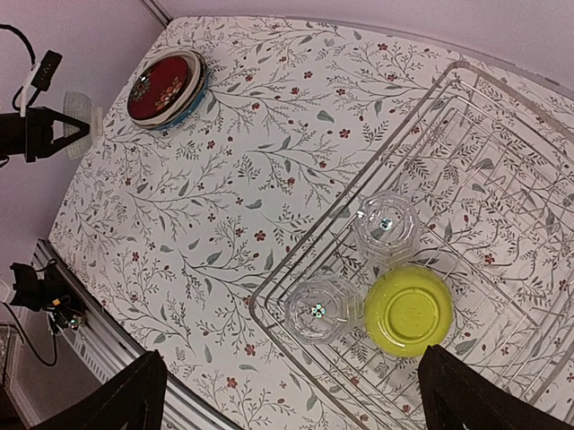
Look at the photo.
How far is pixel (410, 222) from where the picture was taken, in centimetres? Around 27.6 centimetres.
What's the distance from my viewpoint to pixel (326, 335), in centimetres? Around 27.5 centimetres.
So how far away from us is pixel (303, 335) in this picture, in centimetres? Around 28.3 centimetres.
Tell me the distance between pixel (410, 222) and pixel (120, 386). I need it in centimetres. Around 26.8 centimetres.
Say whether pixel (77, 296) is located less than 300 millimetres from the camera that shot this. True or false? False.
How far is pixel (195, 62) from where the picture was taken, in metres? Around 0.534 metres.
